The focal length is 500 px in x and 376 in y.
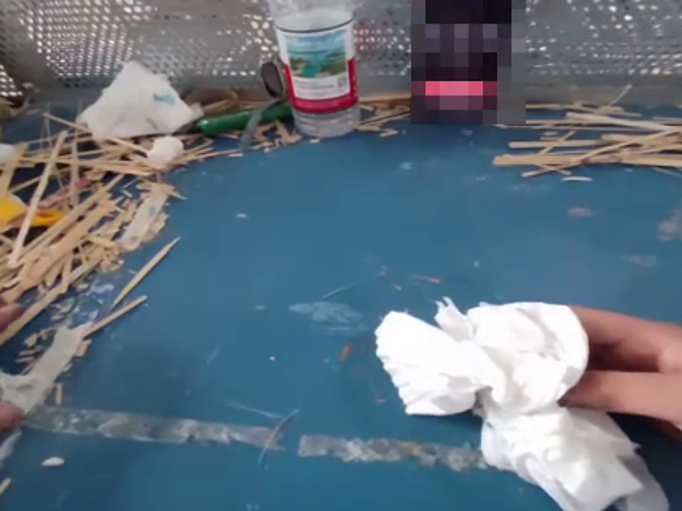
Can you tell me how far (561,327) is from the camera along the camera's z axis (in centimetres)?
22.4

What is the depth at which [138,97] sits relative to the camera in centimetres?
51.2

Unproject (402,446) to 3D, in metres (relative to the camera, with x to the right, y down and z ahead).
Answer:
(0.030, 0.126, 0.248)

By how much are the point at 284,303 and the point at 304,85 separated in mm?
255

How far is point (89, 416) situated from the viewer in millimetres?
268

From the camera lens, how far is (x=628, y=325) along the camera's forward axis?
8.81 inches

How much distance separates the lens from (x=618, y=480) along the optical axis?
0.667ft

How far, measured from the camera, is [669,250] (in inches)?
13.65

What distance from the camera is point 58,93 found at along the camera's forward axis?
56.5 centimetres

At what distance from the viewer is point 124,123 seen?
19.75 inches

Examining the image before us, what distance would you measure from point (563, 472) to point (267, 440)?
0.450ft

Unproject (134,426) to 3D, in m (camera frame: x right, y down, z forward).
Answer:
(-0.109, 0.120, 0.261)

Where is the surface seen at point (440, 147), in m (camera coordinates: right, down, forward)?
(0.090, -0.130, 0.460)

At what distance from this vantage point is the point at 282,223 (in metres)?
0.386
